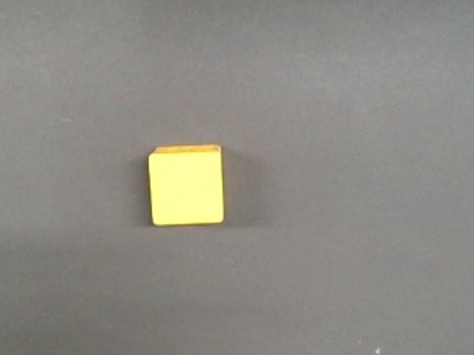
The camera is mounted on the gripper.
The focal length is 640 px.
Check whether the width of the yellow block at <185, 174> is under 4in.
yes
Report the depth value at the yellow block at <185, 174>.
Looks like 17.3in.
